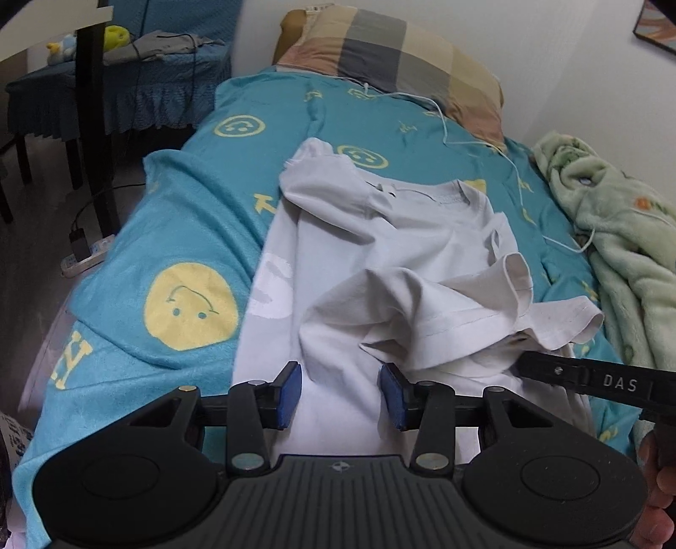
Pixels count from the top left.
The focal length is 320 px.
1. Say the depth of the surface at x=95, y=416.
About 13.9 cm from the camera.
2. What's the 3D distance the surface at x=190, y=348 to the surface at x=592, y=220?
approx 71.5 cm
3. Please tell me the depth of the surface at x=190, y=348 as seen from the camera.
Roughly 18.0 cm from the viewpoint.
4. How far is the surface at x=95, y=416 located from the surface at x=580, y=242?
~80.8 cm
